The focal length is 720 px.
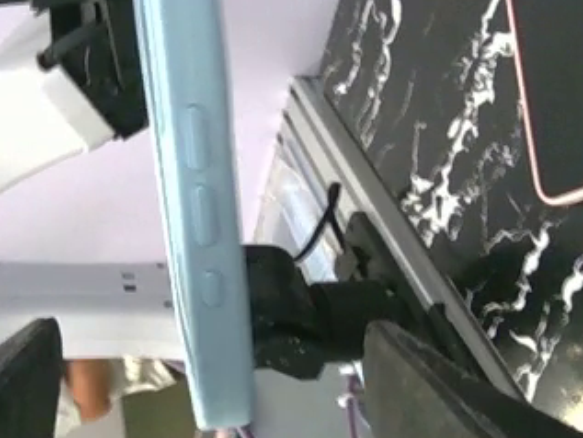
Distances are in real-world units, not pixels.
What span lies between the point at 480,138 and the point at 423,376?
1.275 ft

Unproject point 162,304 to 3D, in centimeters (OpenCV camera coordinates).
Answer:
(-8.2, 5.4, 45.2)

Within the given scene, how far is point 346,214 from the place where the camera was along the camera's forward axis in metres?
0.653

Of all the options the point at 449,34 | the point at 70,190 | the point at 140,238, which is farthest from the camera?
the point at 140,238

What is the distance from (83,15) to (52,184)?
49.6 centimetres

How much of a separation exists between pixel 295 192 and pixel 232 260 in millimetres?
631

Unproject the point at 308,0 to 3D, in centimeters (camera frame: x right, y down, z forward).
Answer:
(1.5, -21.4, 71.7)

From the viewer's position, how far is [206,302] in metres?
0.136

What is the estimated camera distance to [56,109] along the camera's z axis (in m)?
0.321

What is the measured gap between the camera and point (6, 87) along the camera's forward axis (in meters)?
0.311

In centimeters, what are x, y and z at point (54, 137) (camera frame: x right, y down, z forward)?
(-11.1, -3.8, 32.8)

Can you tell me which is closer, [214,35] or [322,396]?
[214,35]

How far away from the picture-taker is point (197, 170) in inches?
5.17

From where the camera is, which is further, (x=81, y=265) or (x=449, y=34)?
(x=449, y=34)

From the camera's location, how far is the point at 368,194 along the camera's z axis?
2.030 feet

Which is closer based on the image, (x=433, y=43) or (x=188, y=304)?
(x=188, y=304)

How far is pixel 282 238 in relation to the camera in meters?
0.801

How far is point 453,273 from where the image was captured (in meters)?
0.502

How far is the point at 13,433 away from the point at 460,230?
419mm

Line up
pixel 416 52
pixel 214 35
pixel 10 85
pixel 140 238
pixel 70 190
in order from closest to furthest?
pixel 214 35, pixel 10 85, pixel 416 52, pixel 70 190, pixel 140 238

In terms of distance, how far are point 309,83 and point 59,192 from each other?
11.78 inches

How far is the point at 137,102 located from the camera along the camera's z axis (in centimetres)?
32.6

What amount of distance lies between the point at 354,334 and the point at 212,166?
0.397 m
